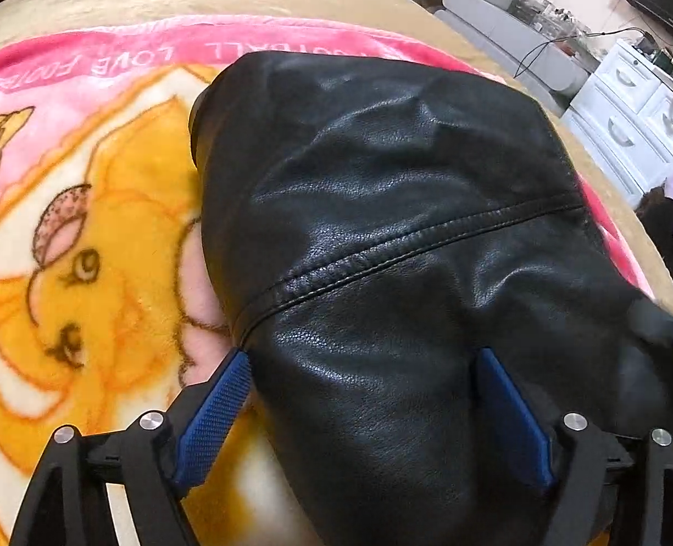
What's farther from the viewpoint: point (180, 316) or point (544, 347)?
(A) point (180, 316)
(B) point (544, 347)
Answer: A
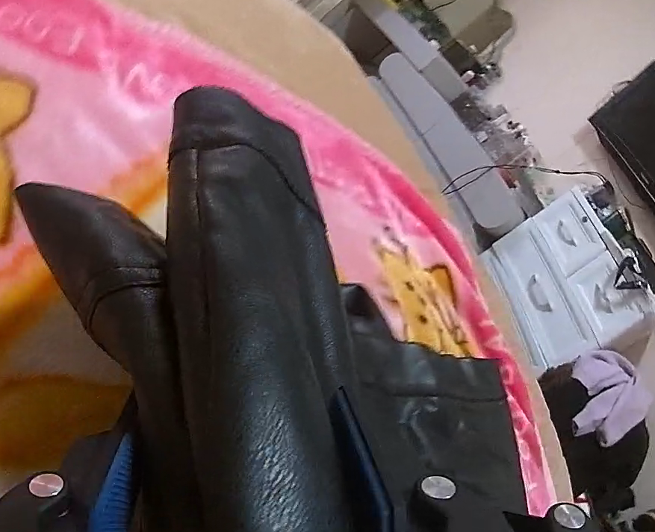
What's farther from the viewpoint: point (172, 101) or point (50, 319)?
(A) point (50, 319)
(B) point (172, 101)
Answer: B
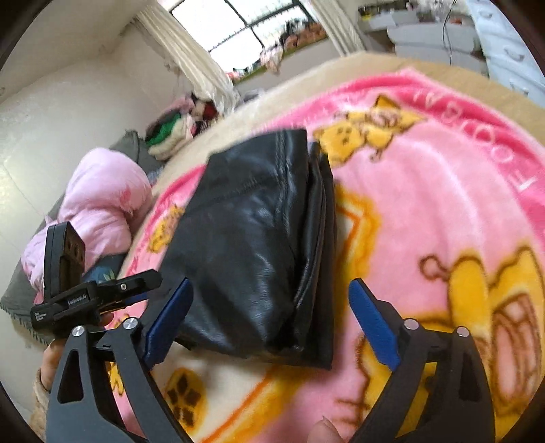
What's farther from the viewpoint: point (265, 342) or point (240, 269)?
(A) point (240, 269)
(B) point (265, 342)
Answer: A
